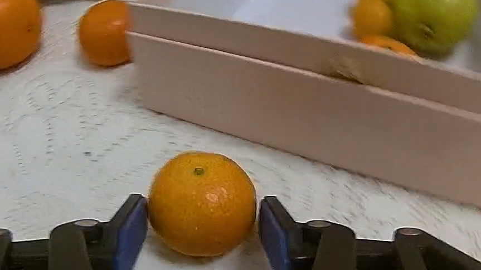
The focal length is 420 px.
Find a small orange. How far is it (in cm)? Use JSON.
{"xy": [101, 26], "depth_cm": 25.6}
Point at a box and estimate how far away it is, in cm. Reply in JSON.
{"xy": [244, 46], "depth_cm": 17.4}
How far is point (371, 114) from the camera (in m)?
0.16
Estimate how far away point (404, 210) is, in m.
0.17
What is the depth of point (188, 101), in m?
0.21
